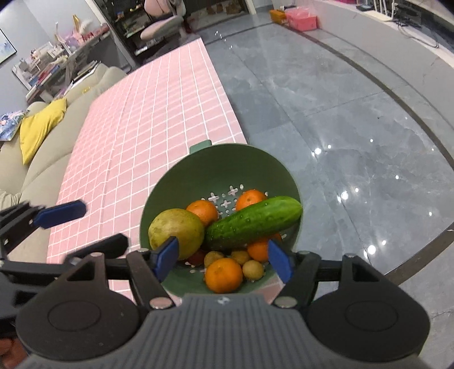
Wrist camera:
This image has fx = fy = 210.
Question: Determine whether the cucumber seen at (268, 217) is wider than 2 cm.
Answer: Yes

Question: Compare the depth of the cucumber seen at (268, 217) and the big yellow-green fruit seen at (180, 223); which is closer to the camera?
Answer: cucumber

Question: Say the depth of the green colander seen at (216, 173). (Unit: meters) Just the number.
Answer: 0.310

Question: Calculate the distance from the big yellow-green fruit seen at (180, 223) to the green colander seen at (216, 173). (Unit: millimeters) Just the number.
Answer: 102

